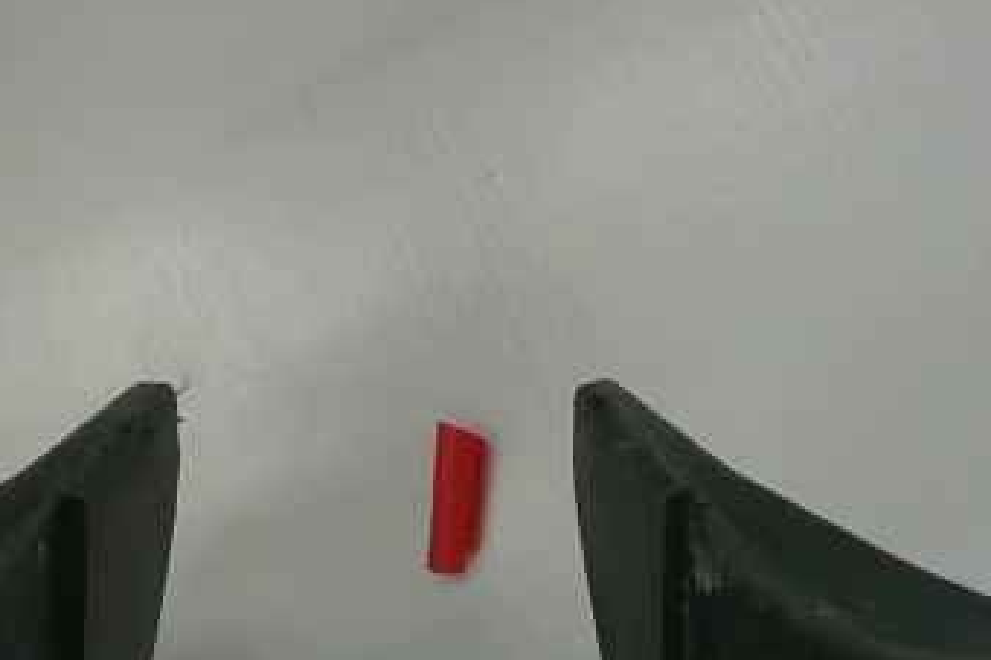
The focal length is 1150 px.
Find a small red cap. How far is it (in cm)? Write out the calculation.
Pixel: (463, 457)
Edges: (455, 575), (464, 429)
Span in the image = sqrt((464 - 455)**2 + (575 - 429)**2) = 146 px
True span ~ 4.0 cm
Distance from the camera = focal length * true span / span in the image = 1150 * 4.0 / 146 = 31.5 cm
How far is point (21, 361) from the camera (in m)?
0.39
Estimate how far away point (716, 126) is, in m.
0.31
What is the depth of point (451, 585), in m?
0.32
